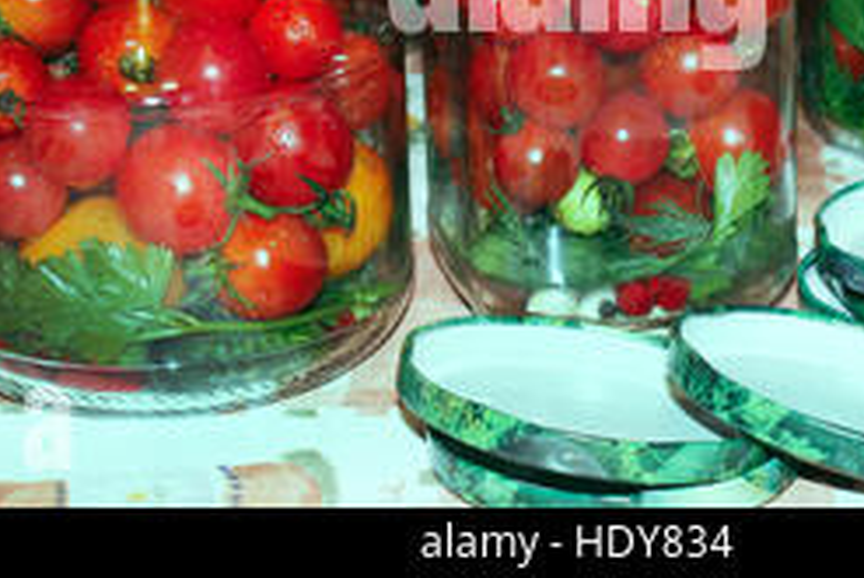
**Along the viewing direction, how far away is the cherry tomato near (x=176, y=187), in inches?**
It's about 30.8 inches away.

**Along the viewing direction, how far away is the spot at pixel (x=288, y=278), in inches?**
It's about 31.6 inches away.

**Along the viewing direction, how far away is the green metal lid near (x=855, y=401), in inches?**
It's about 30.7 inches away.

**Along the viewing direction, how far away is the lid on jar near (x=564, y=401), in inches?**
It's about 31.0 inches away.

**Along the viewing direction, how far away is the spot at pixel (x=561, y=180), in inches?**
It's about 32.4 inches away.

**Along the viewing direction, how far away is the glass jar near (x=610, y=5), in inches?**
It's about 31.8 inches away.

